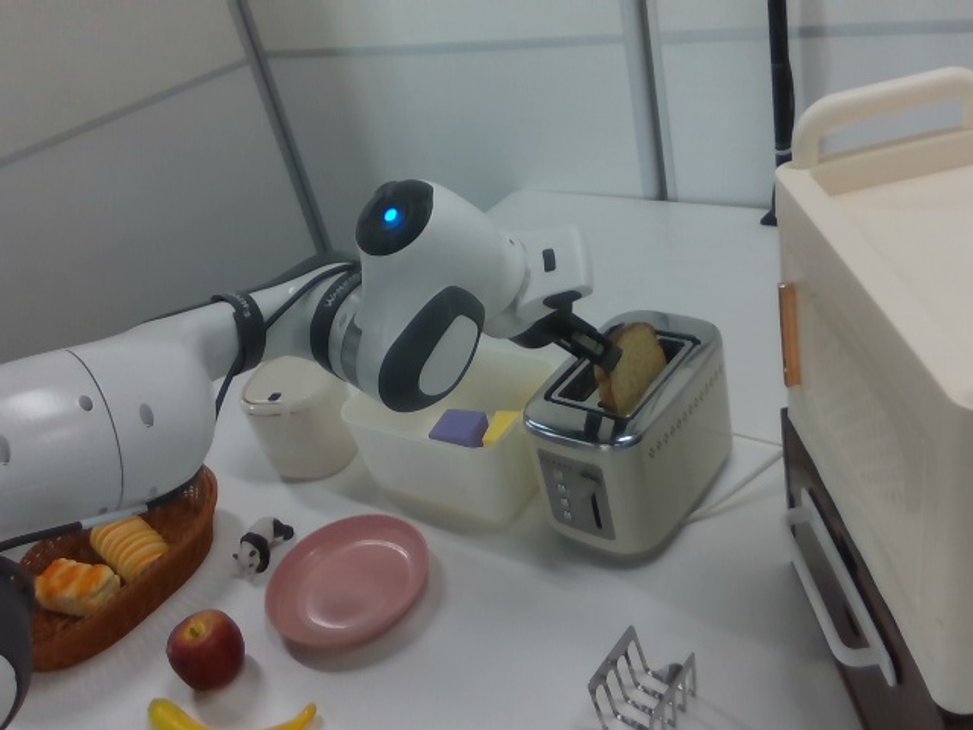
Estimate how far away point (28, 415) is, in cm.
52.9
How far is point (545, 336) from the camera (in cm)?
85.7
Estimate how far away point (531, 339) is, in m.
0.85
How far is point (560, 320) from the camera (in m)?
0.85
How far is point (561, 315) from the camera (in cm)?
85.5
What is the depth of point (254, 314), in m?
0.74
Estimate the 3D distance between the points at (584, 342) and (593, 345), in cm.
1.0
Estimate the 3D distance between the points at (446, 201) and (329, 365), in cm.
17.4
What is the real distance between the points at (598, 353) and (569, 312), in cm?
4.8
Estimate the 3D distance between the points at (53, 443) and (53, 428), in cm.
0.9
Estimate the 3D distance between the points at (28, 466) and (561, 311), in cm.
47.7
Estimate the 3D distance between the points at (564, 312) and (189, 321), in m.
0.34
